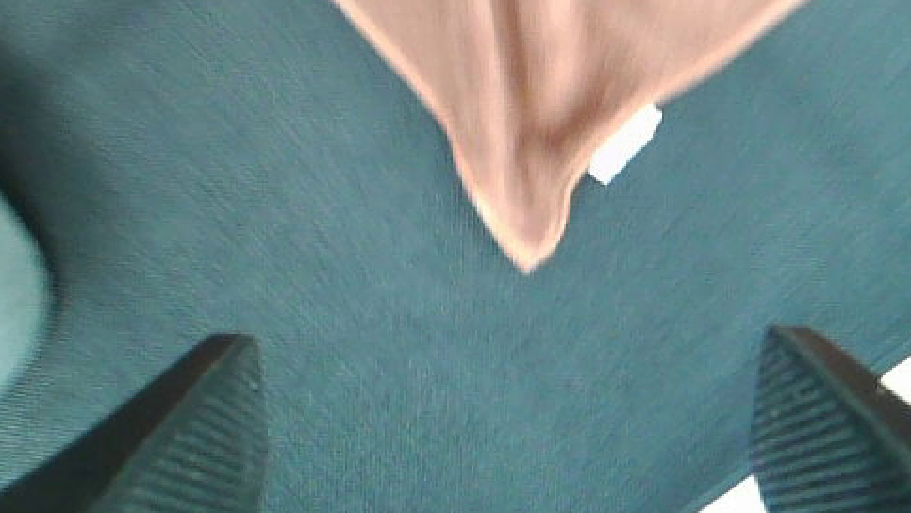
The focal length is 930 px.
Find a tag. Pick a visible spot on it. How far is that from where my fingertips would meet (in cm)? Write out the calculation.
Where the fingertips would meet: pixel (505, 397), depth ~ 12.1 cm
Tag: pixel (608, 161), depth ~ 35.8 cm
Ahead = object depth - fingertip depth = 35.8 - 12.1 = 23.7 cm
Right of the fingertips ~ 4.0 cm
Down from the fingertips ~ -2.9 cm
Total distance = sqrt(ahead**2 + right**2 + down**2) = sqrt(23.7**2 + 4.0**2 + (-2.9)**2) = 24.2 cm
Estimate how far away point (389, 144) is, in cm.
35.8
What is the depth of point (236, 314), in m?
0.366
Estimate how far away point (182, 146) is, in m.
0.359
